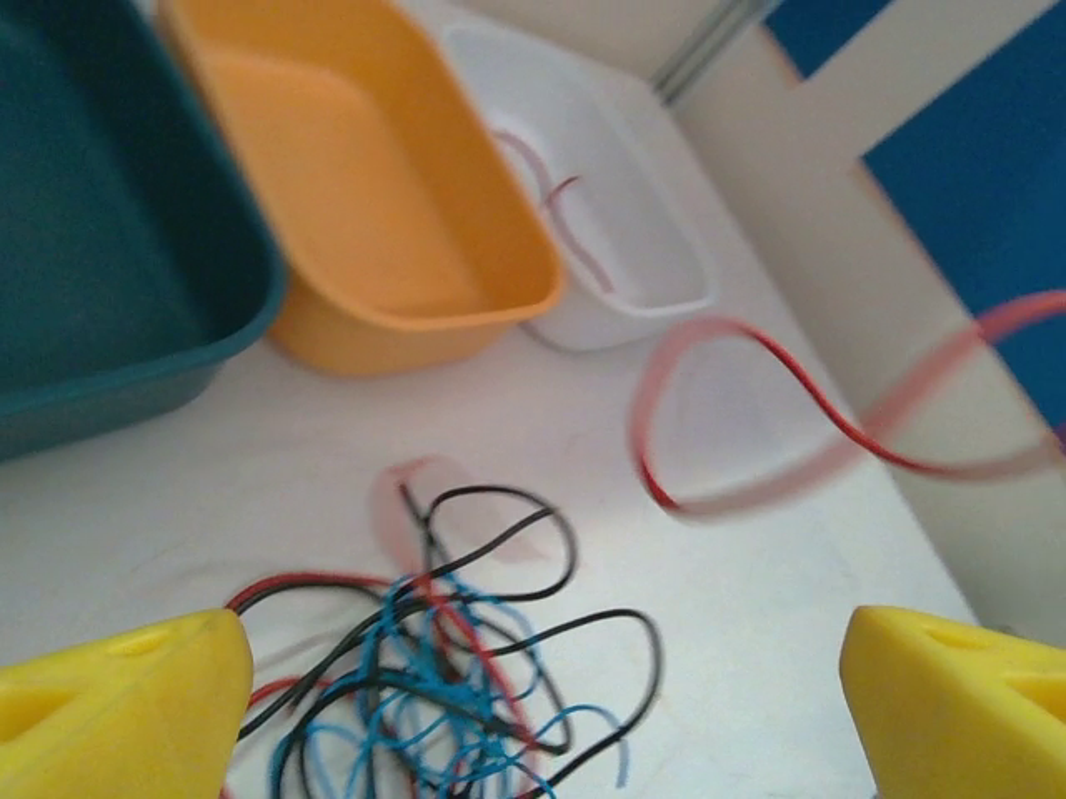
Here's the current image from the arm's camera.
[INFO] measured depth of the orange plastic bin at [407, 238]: 39.3 cm
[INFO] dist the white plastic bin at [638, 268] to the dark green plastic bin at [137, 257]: 34.9 cm
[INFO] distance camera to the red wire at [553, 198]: 51.9 cm
